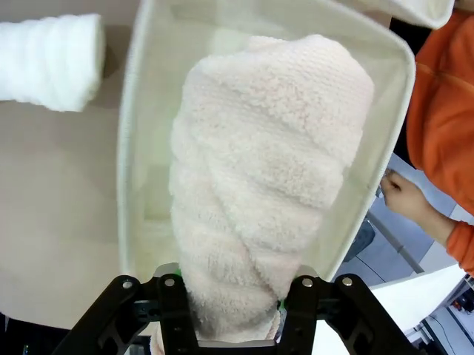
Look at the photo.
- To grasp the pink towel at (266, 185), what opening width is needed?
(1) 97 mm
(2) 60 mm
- 2
